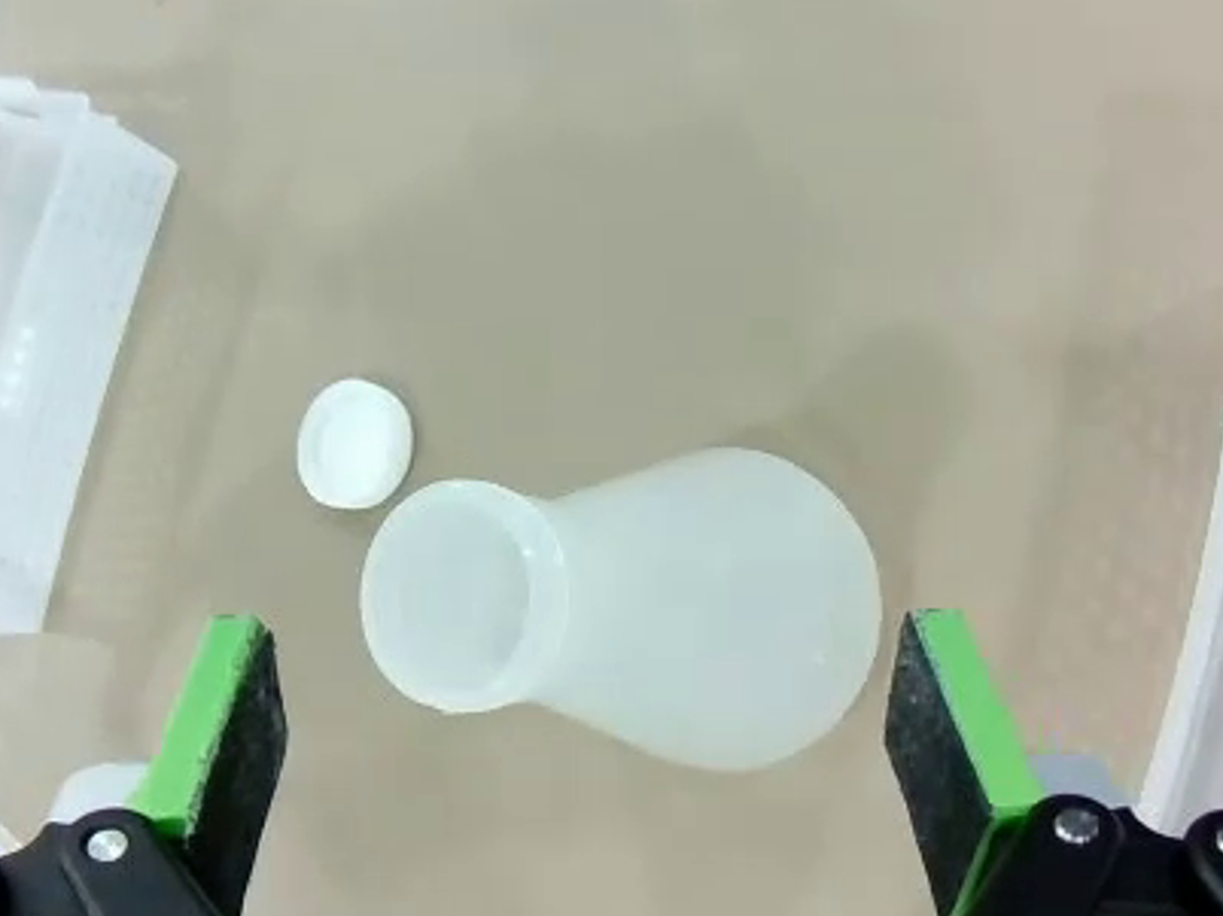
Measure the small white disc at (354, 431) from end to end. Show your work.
Real size ≈ 5.4 cm
Edge pixels: (354, 378), (354, 509)
Size in pixels = 509 − 378 = 131 px
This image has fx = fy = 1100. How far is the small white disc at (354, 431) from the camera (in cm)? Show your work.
Depth = focal length × real size / size in pixels = 1100 × 5.4 / 131 = 45.3 cm
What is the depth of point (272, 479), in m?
0.476
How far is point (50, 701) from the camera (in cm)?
52.9
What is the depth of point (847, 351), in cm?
36.0
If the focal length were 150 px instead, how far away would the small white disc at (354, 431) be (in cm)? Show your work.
Depth = focal length × real size / size in pixels = 150 × 5.4 / 131 = 6.2 cm
